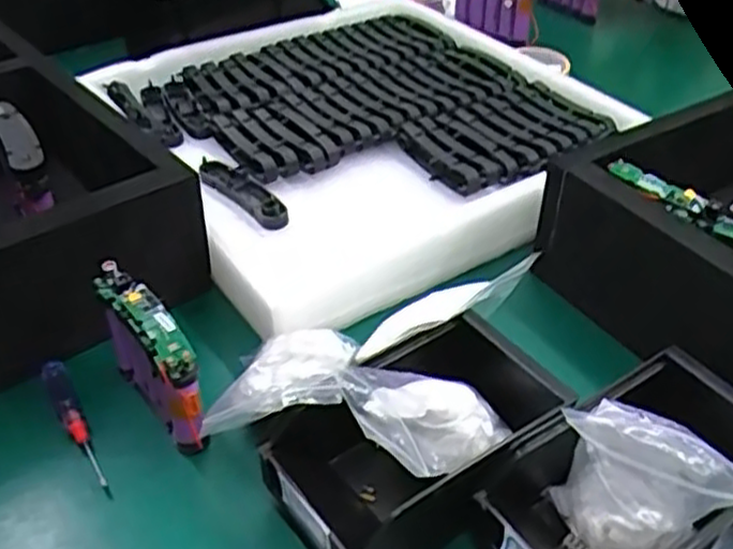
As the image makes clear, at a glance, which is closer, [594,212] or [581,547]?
[581,547]

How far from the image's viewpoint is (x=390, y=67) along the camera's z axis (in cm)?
89.1

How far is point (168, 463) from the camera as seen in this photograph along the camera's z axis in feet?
1.76

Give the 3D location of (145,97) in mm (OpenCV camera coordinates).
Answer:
(-244, -195, 858)

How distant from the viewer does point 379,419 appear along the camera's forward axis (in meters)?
0.44

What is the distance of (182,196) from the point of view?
0.59m

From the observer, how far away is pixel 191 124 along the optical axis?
32.34 inches

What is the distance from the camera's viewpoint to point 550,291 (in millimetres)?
666

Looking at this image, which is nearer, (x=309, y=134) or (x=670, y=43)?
(x=309, y=134)

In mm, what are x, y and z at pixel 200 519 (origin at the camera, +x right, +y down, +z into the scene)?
(-107, 159, 507)

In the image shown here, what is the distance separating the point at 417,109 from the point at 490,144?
9.5 centimetres

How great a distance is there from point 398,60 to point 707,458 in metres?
0.62

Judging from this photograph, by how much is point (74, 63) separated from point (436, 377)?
0.77 meters

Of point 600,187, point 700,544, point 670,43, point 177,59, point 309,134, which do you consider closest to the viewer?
point 700,544

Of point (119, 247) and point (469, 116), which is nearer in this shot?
point (119, 247)

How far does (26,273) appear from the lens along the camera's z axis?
22.41 inches

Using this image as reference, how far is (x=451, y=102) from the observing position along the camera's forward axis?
2.729 ft

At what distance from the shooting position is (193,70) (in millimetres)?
877

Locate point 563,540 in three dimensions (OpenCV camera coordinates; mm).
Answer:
(120, 162, 475)

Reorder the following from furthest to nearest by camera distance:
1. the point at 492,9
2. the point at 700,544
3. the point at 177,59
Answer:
the point at 492,9 → the point at 177,59 → the point at 700,544

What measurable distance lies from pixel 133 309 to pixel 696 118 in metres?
0.49

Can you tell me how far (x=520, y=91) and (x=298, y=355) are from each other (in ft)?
1.56

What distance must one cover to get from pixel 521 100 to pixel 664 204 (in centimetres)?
28.3
